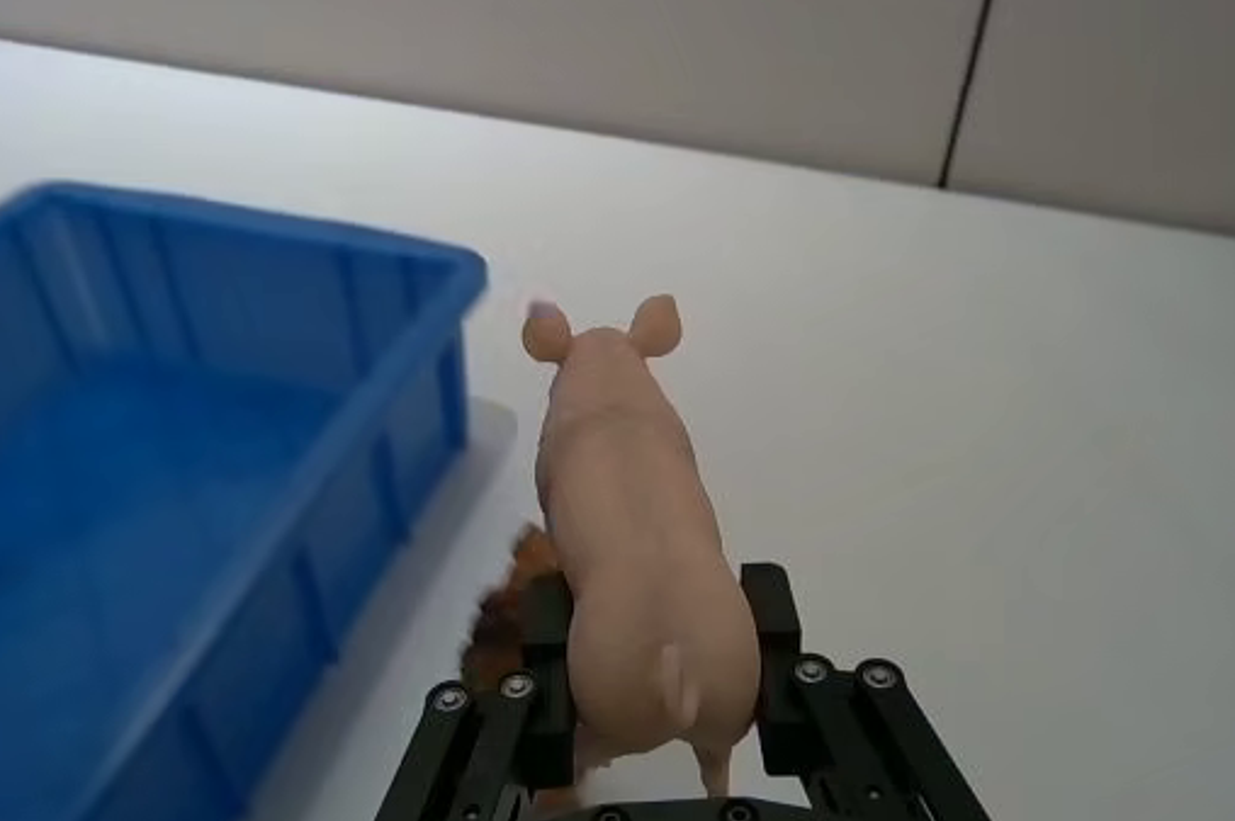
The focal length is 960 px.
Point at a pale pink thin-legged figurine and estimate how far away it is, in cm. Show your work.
Pixel: (664, 642)
Edge pixels: (560, 559), (717, 537)
Span in pixels = √((717 - 560)² + (559 - 537)²) = 159 px
Actual span ≈ 2.7 cm
Distance from the camera = focal length × actual span / span in pixels = 960 × 2.7 / 159 = 16.3 cm
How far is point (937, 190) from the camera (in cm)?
51.3
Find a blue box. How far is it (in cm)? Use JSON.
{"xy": [161, 423], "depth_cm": 34.8}
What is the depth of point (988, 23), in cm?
47.6
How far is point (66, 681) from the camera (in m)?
0.267
